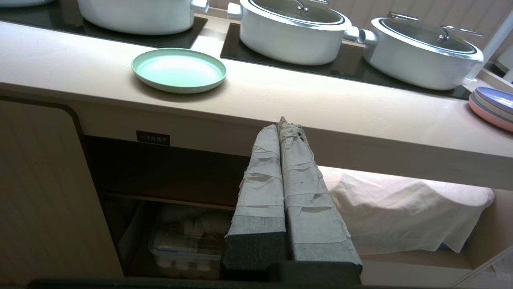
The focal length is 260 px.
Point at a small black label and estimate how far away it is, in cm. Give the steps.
Location: (150, 137)
Edges: (136, 136), (169, 140)
Size in pixels = √((169 − 136)² + (140 − 136)²) = 33 px
Actual size ≈ 6.8 cm
Depth = focal length × actual size ÷ size in pixels = 260 × 6.8 ÷ 33 = 53.6 cm
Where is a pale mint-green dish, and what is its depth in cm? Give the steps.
Location: (178, 70)
Edges: (133, 70), (226, 70)
Size in pixels = 226 − 133 = 93 px
Actual size ≈ 19.6 cm
Depth = focal length × actual size ÷ size in pixels = 260 × 19.6 ÷ 93 = 54.8 cm
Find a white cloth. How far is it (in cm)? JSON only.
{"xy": [406, 214], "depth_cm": 83.6}
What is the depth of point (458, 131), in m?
0.611
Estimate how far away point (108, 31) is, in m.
0.727
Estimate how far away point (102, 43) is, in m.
0.655
